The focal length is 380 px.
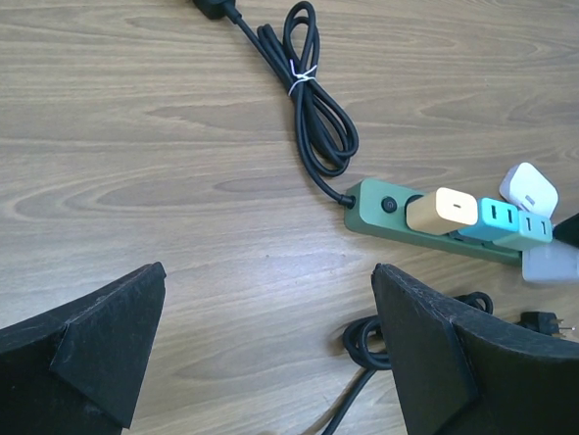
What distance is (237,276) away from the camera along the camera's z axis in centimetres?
32.2

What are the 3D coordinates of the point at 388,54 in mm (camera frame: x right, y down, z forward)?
(114, -188, 447)

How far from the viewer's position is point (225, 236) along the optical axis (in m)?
0.328

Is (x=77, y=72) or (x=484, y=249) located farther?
(x=484, y=249)

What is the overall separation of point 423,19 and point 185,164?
35.9cm

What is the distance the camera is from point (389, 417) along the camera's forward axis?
33.3 cm

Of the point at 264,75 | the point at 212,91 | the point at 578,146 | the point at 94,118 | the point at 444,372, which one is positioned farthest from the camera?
the point at 578,146

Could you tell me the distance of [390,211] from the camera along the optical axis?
0.354 metres

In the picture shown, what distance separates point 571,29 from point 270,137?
535 millimetres

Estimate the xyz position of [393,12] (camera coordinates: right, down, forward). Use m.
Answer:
(0.125, -0.248, 0.468)

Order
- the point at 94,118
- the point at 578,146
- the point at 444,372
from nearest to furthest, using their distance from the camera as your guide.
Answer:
the point at 444,372 < the point at 94,118 < the point at 578,146

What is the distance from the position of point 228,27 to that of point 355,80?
0.142 m

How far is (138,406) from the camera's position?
0.272m

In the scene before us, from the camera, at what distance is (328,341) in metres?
0.333

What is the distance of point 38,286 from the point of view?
271 millimetres

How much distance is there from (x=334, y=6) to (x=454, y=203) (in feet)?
0.888

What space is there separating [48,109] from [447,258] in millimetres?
393

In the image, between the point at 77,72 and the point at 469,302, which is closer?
the point at 77,72

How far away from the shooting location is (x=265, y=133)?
0.367 meters

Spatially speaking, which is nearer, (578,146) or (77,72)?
(77,72)

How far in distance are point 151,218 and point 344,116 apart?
200mm

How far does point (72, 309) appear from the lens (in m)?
0.096

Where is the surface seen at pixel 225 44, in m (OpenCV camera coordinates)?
(-0.063, -0.169, 0.378)
